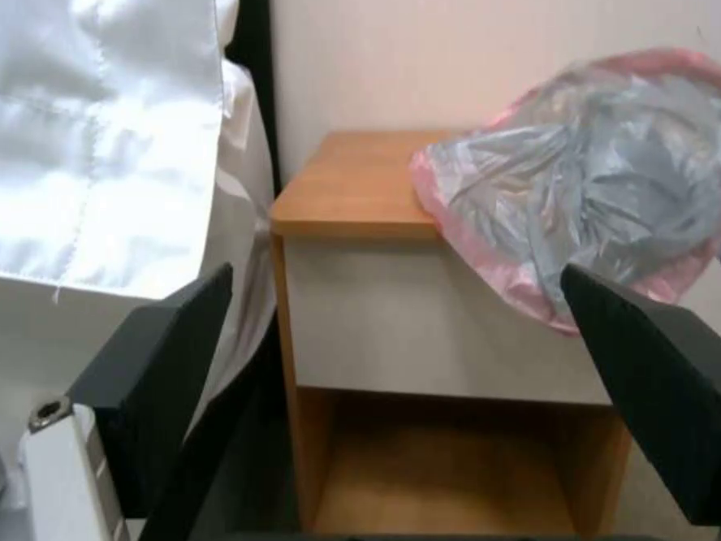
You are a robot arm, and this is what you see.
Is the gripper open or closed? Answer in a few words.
It is open
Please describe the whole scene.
A wooden nightstand with a pale drawer front and an open shelf below stands against a light wall. A crumpled plastic bag, grey with pink edges, is in front of its upper right side, and shiny white fabric hangs at the left. Two dark gripper fingers reach in from the left and right edges.
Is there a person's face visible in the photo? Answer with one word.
No
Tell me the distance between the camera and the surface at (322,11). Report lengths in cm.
64.5 cm
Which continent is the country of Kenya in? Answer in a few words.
Africa
